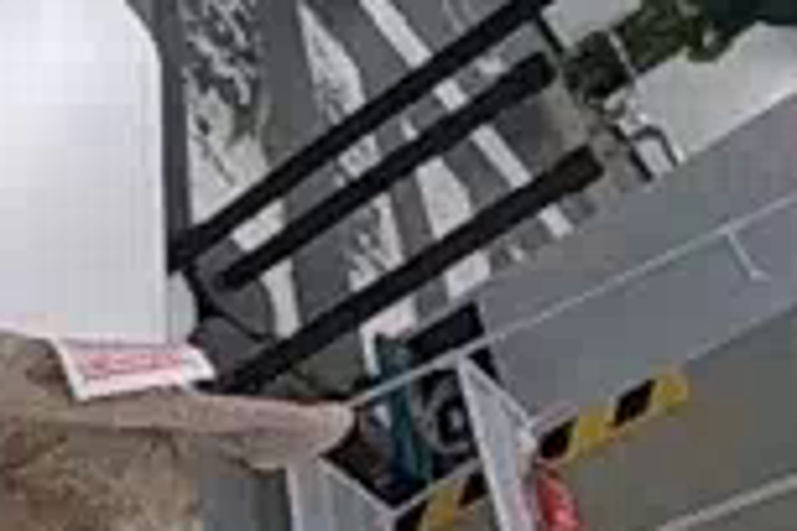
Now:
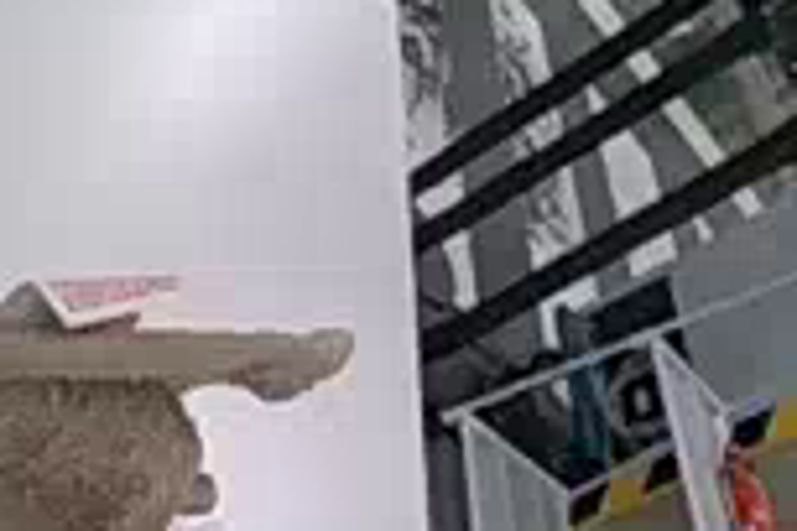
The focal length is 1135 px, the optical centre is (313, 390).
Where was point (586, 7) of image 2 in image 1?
[398, 47]
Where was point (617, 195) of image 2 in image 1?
[433, 219]
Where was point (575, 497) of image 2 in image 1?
[398, 514]
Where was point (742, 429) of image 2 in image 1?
[548, 440]
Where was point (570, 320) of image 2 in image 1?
[386, 344]
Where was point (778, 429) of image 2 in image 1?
[580, 438]
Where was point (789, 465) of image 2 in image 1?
[591, 471]
